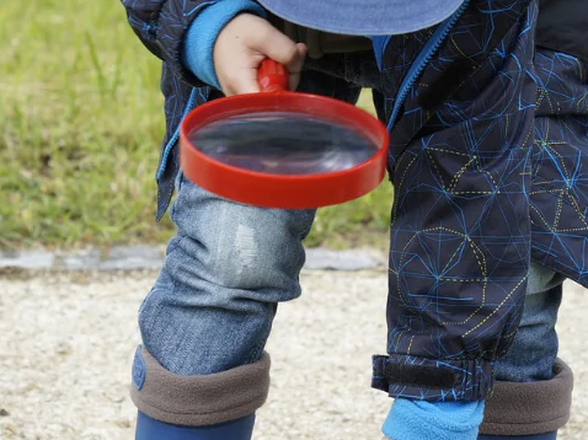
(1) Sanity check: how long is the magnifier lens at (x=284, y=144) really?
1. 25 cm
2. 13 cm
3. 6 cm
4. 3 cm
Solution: 2
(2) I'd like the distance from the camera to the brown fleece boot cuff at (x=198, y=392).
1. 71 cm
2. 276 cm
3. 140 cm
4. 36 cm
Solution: 3
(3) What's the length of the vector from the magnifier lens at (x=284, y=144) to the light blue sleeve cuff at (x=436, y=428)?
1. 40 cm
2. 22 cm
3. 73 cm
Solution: 2
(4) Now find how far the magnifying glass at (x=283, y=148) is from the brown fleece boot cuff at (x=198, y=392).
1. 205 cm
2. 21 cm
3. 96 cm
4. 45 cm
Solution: 2
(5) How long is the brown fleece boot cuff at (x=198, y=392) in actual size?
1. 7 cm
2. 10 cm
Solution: 2
